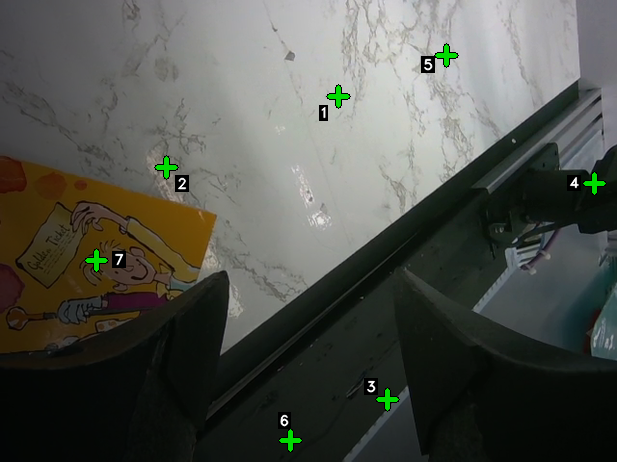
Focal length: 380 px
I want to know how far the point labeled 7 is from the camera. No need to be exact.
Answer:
17 cm
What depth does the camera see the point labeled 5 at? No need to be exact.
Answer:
36 cm
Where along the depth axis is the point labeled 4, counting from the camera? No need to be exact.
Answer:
38 cm
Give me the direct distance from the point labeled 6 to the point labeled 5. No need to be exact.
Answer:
36 cm
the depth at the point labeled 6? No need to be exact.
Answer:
28 cm
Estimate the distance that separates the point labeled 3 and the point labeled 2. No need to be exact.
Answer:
28 cm
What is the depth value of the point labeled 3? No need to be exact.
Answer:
34 cm
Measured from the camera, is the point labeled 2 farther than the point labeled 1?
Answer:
no
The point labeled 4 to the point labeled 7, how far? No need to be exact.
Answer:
44 cm
